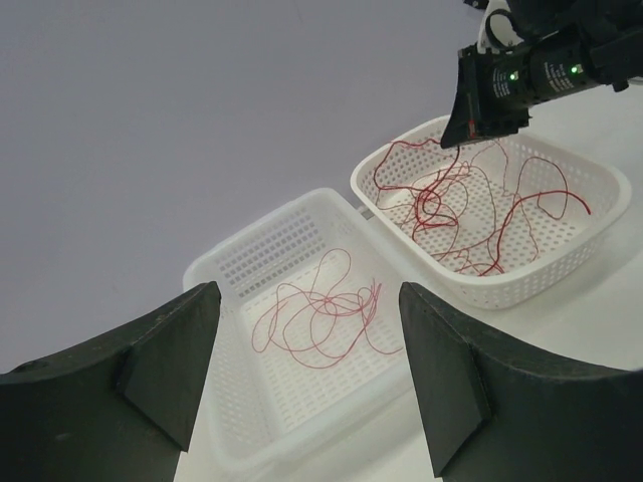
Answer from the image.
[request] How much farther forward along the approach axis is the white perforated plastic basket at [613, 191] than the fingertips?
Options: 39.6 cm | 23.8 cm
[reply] 23.8 cm
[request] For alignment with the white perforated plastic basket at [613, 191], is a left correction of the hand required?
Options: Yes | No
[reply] No
